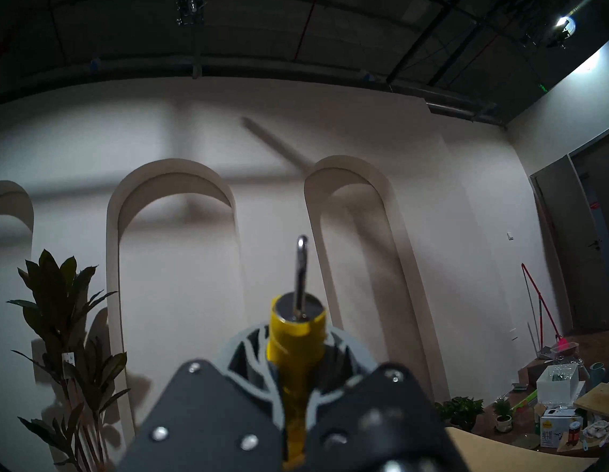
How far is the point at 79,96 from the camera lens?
5.289ft

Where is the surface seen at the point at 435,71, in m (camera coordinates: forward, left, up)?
(3.616, -1.974, 2.466)

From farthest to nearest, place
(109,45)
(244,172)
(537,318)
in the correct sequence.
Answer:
(109,45)
(537,318)
(244,172)

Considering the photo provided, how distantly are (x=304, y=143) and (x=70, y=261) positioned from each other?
5.537ft

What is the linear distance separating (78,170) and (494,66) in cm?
576.7

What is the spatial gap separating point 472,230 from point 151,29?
424.7 centimetres

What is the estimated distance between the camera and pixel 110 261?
140.3cm

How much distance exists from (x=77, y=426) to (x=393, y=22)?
17.206ft

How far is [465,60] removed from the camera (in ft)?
12.272

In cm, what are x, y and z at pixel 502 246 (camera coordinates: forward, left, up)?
(258.6, -210.7, -10.3)

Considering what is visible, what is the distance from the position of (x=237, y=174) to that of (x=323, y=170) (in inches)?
30.72

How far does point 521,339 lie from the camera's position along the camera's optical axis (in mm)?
2281

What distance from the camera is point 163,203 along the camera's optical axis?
1740 mm

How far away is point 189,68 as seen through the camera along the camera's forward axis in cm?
195.3

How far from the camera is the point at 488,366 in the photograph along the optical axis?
1.848 m

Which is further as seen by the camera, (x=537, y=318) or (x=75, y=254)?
(x=537, y=318)

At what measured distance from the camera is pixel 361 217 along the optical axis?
7.160 ft

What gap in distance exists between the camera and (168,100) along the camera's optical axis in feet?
5.945

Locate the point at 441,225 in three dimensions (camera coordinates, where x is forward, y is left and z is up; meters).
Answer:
(2.158, -1.162, 0.095)

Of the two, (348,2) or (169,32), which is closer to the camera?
(169,32)

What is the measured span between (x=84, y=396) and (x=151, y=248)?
944mm

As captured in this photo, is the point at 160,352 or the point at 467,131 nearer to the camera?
the point at 160,352

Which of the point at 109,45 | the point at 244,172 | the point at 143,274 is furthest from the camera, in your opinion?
the point at 109,45
